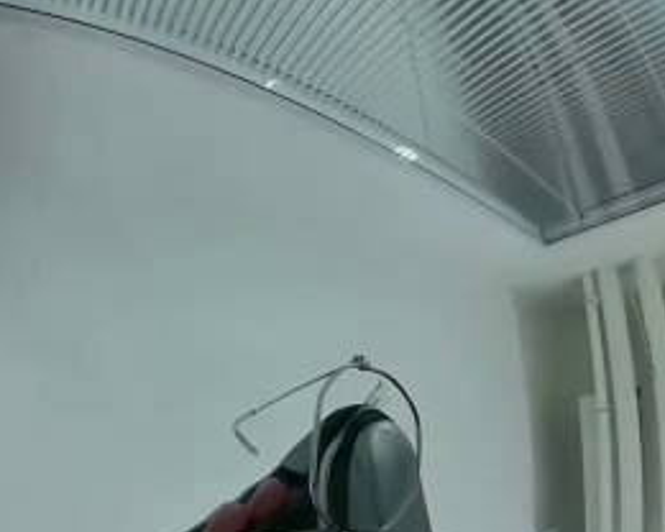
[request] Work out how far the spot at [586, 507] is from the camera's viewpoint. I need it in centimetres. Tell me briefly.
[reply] The z-distance from the camera to the spot at [586, 507] is 120.0 cm.
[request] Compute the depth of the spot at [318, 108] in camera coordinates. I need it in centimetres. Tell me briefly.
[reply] The spot at [318, 108] is at a depth of 74.1 cm.
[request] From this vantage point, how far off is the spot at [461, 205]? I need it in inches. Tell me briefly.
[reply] Relative to the camera, the spot at [461, 205] sits at a depth of 41.1 in.
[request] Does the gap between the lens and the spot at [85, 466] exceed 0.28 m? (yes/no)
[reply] Yes
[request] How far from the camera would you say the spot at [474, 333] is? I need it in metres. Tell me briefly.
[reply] Relative to the camera, the spot at [474, 333] sits at a depth of 1.337 m.
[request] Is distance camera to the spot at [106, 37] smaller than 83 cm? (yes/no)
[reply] Yes
